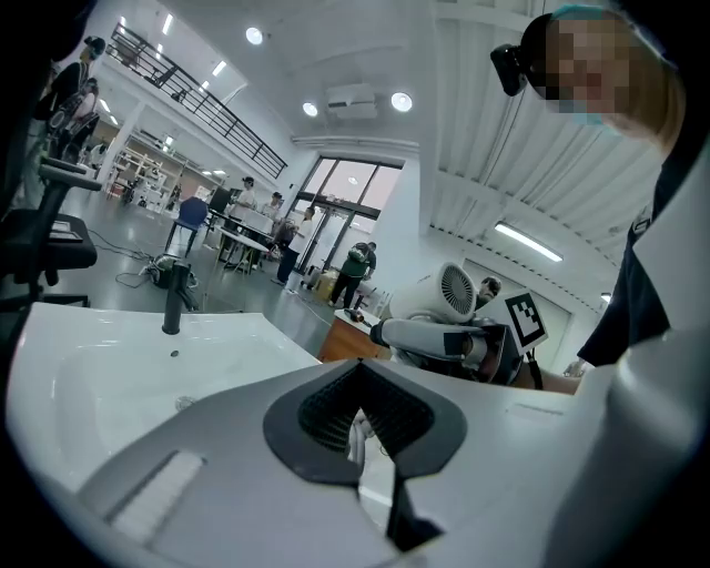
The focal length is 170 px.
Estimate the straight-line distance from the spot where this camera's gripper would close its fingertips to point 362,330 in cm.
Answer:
107.4

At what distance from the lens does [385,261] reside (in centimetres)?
382.3

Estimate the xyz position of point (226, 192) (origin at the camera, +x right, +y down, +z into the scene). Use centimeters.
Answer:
(-248.7, -164.2, 250.8)

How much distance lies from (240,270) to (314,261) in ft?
7.862

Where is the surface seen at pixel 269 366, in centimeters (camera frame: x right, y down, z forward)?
(-24.0, 24.0, 39.4)

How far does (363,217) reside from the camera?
450.0 centimetres

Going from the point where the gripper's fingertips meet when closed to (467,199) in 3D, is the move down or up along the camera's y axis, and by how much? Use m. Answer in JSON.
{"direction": "up", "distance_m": 1.250}

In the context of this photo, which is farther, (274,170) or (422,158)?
(274,170)

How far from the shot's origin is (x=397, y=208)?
3.851 m

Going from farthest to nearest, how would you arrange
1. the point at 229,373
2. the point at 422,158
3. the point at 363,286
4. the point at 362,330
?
the point at 363,286 > the point at 422,158 > the point at 362,330 > the point at 229,373

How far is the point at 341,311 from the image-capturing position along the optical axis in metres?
1.292

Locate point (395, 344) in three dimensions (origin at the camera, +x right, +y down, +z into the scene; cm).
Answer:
(3.4, 5.9, 14.1)

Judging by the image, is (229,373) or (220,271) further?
(220,271)

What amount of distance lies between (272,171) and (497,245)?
6829 millimetres

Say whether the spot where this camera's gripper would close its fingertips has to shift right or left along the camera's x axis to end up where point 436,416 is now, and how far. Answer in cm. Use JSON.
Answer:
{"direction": "right", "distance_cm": 2.2}

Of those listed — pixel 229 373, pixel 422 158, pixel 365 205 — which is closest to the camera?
pixel 229 373

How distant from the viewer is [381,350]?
1156 millimetres

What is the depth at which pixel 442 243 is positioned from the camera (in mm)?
3465

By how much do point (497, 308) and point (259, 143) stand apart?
6.488 m

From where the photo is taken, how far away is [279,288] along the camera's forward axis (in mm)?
2805

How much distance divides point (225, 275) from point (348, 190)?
4116 mm

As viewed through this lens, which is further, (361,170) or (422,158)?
(361,170)

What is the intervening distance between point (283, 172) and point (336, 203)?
2.708m

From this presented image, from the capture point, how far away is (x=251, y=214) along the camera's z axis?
2.297m

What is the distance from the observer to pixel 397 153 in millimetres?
3980

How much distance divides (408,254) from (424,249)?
371 millimetres

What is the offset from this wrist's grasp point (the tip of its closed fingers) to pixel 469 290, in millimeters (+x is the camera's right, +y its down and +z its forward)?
(117, -40, 56)
